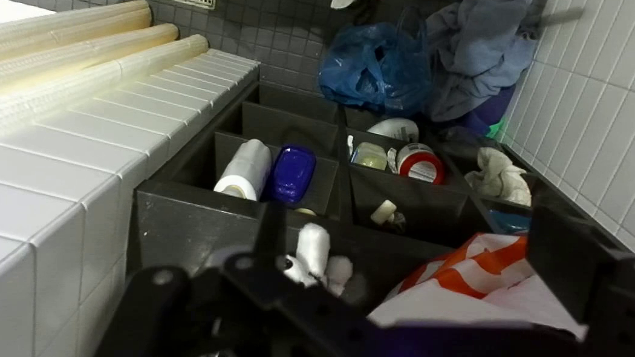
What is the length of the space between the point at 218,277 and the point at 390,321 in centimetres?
30.1

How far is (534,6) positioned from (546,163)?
0.540 metres

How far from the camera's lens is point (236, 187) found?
0.648 metres

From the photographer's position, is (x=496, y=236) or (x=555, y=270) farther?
(x=496, y=236)

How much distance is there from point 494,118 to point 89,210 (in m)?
1.307

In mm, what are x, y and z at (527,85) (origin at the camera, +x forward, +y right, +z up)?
(1348, 647, 286)

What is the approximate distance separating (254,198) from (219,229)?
0.377ft

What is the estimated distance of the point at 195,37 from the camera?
128.5cm

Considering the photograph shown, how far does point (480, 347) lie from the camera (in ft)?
0.291

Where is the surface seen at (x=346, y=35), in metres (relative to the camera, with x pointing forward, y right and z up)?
(1.345, 0.088, 0.437)

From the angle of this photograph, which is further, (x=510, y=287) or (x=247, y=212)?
(x=247, y=212)

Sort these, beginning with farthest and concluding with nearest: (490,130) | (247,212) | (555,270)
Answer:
(490,130), (247,212), (555,270)

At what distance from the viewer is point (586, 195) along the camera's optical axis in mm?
973

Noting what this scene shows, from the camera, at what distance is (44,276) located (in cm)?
38.1

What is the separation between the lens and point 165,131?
0.649 m

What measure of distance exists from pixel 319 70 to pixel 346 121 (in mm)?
230

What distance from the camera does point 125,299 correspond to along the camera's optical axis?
100 mm

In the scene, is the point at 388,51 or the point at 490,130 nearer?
the point at 388,51

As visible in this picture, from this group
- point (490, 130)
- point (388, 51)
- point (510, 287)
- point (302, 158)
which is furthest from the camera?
point (490, 130)

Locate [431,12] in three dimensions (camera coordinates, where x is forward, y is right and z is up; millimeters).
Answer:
(1362, 354, 516)

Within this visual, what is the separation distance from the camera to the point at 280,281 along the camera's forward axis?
4.18 inches

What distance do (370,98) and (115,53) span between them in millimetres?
640

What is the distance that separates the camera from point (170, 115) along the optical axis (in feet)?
2.355
